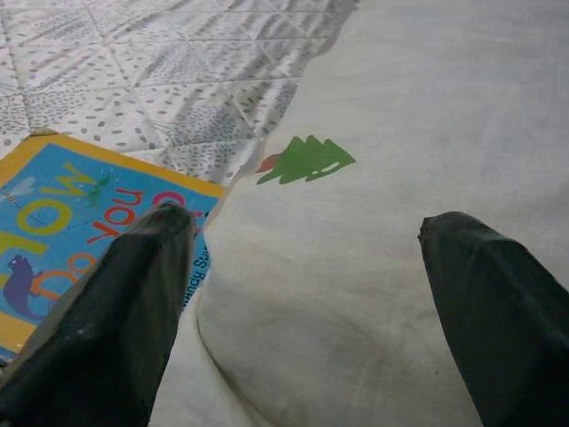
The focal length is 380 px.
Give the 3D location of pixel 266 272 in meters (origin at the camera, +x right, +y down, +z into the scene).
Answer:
(-0.008, 0.025, 0.162)

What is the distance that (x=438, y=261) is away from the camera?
9.4cm

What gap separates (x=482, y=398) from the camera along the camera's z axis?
0.250ft

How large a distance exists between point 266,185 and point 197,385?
3.97 inches

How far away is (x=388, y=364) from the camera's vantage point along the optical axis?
0.140 meters

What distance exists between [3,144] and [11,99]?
70 mm

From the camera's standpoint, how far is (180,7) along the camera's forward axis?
0.581 m

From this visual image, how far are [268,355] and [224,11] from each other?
59.1 cm

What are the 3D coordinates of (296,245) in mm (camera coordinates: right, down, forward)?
(5, 14, 161)

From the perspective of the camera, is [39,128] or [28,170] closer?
[28,170]

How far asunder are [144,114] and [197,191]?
122mm

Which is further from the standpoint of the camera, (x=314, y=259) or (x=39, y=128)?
(x=39, y=128)

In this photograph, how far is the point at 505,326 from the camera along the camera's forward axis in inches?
2.66

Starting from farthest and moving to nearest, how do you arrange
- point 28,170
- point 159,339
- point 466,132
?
point 28,170 > point 466,132 > point 159,339

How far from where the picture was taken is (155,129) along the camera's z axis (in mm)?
367

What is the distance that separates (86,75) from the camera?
0.405 meters

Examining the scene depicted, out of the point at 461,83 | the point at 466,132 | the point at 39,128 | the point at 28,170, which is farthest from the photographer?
the point at 39,128

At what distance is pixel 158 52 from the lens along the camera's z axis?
470mm

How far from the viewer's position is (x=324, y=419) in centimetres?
15.5

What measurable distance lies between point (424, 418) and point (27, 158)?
322 millimetres

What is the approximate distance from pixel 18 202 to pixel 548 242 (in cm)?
31.3

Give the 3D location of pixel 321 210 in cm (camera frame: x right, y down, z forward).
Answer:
(1.6, -0.1, 16.8)
